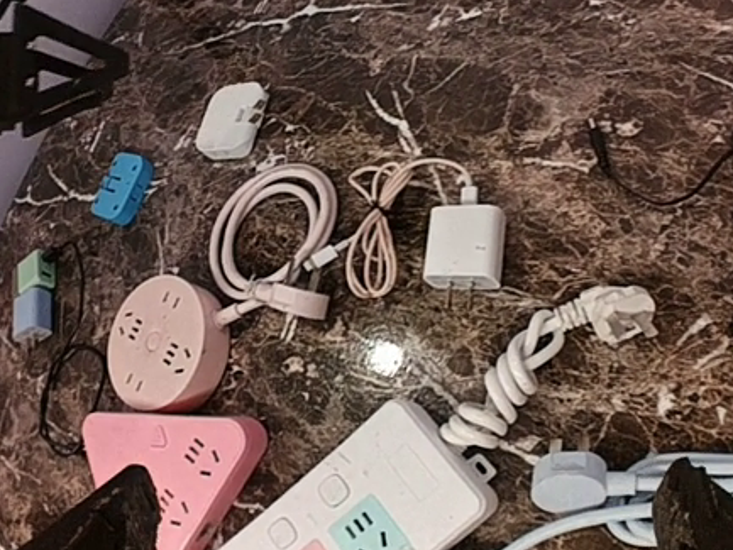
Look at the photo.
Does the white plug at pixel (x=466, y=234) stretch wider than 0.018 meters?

yes

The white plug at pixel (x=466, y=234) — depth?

0.320 meters.

